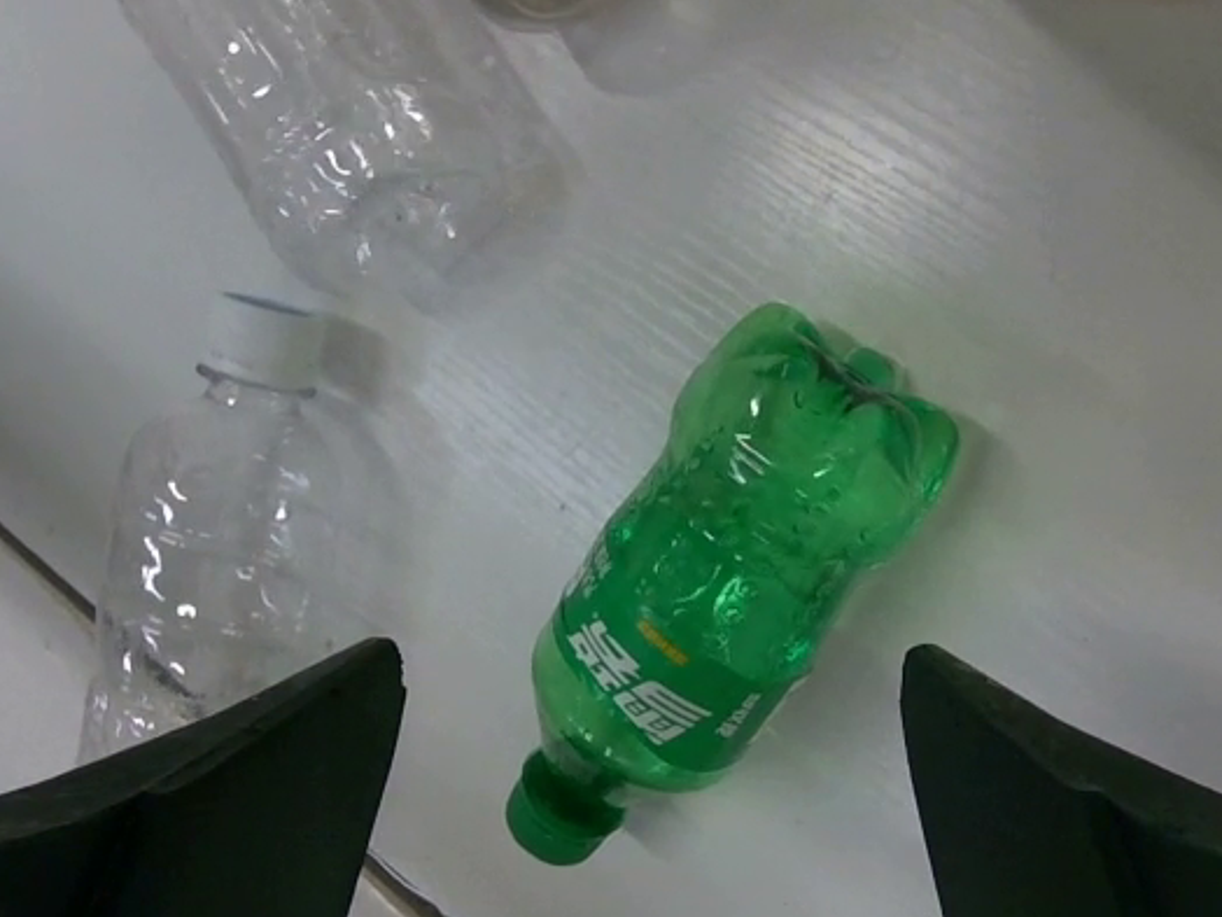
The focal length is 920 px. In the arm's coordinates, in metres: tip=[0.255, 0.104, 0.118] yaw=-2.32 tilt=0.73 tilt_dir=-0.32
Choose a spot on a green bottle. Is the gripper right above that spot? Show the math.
Green bottle: pixel (733, 575)
Where the gripper would land: (746, 582)
Offset right in the image ≈ -0.003 m
Offset up in the image ≈ 0.002 m
Image right, in the arm's axes = (cos(yaw), sin(yaw)) = (cos(-2.32), sin(-2.32)) = (-0.681, -0.732)
Image up, in the arm's axes = (-sin(yaw), cos(yaw)) = (0.732, -0.681)
Move = offset right × image right + offset up × image up = -0.003 × (-0.681, -0.732) + 0.002 × (0.732, -0.681) = (0.004, 0.001) m
Target = tip + move = (0.255, 0.104) + (0.004, 0.001) = (0.259, 0.105) m
Length of the move = √(0.004² + 0.001²) = 0.004 m
Lined up (within 0.02 m)? 0.004 < 0.02, so yes
